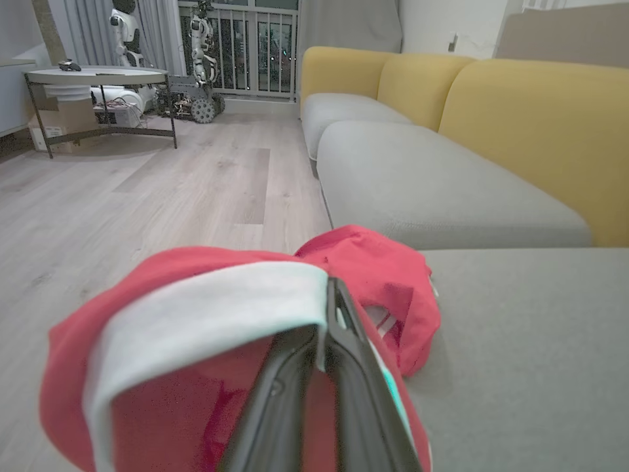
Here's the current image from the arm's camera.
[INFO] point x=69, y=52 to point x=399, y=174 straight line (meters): 3.2
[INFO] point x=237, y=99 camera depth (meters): 3.8
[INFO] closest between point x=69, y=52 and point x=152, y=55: point x=69, y=52
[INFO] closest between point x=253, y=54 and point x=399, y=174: point x=399, y=174
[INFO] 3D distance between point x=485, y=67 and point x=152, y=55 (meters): 3.2
